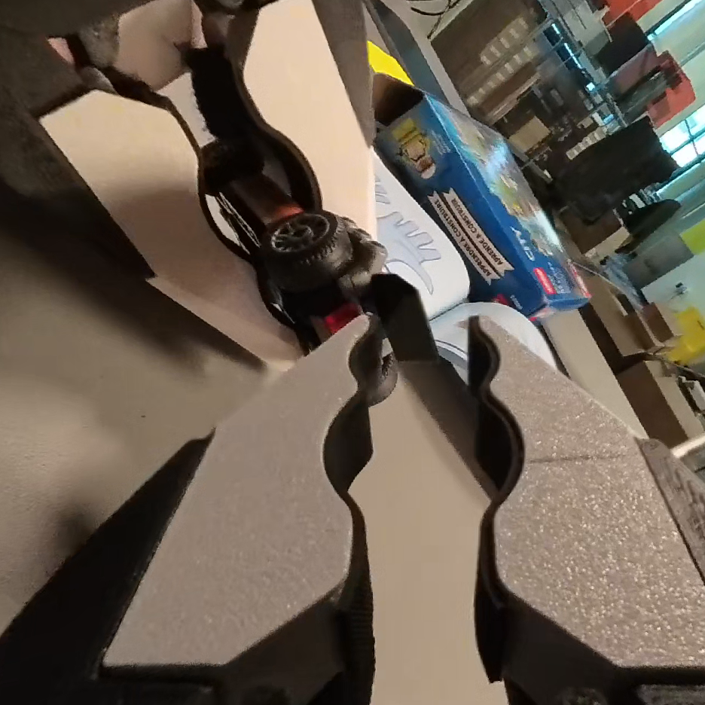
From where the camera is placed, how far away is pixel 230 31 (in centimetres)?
15.1

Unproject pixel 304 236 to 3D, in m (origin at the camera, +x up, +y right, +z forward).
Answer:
(0.027, -0.010, 0.147)

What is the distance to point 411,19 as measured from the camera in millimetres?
757

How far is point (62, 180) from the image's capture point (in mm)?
143

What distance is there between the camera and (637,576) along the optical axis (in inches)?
2.69

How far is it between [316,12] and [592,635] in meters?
0.148

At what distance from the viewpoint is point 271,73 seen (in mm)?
152

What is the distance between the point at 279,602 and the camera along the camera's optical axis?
7.1 cm

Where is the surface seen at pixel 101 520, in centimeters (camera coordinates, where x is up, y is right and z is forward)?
(-3.7, -5.4, 14.1)

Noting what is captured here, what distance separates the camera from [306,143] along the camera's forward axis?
0.531ft

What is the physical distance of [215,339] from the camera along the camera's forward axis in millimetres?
199

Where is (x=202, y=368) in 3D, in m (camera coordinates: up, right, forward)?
(-0.005, -0.043, 0.187)

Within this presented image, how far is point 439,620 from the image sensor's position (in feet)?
0.664
